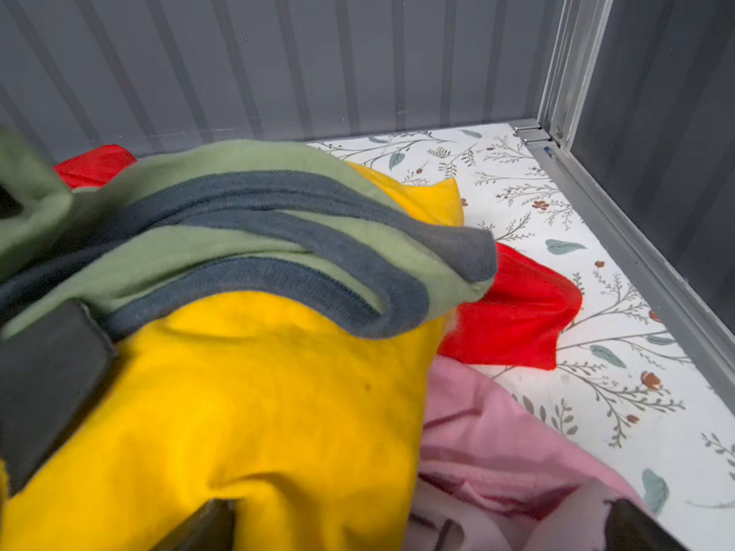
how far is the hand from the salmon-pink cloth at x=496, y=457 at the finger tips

8.7 cm in a straight line.

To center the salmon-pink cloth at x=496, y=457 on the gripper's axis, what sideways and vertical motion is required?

Move the gripper 3.7 cm right and 4.9 cm down.

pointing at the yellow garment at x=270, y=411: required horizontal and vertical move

Approximately 3.6 cm left and 2.3 cm up.

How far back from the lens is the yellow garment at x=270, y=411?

Maybe 9.3 cm.

